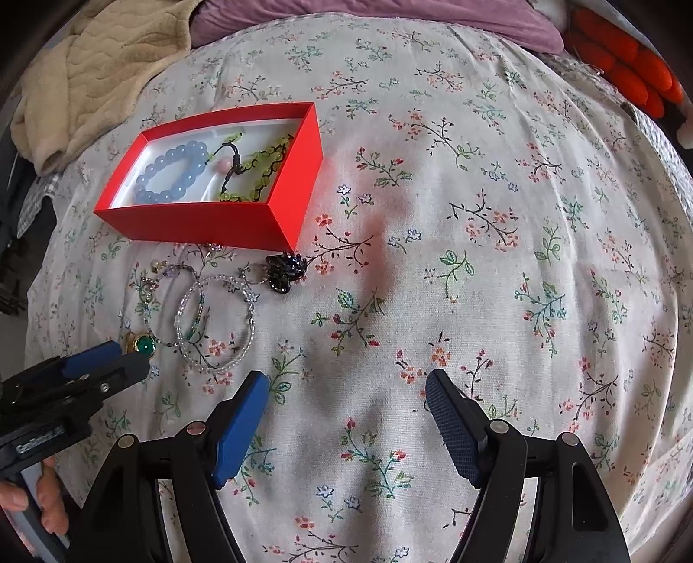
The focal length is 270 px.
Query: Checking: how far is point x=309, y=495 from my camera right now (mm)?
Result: 127
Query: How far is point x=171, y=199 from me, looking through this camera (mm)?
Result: 148
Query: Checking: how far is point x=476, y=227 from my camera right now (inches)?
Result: 6.5
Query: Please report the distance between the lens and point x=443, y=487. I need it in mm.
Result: 120
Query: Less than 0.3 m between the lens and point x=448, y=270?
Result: yes
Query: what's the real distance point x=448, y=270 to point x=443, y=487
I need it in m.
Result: 0.131
